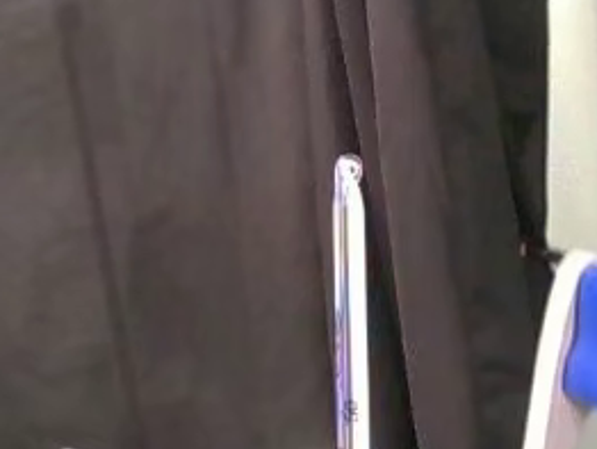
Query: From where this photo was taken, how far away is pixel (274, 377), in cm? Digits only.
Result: 116.3
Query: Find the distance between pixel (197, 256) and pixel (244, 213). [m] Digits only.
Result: 0.085
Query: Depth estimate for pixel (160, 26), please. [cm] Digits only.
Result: 116.1
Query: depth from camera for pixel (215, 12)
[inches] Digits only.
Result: 45.5
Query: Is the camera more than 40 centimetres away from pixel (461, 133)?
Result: yes
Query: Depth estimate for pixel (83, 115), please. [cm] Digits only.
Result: 117.3
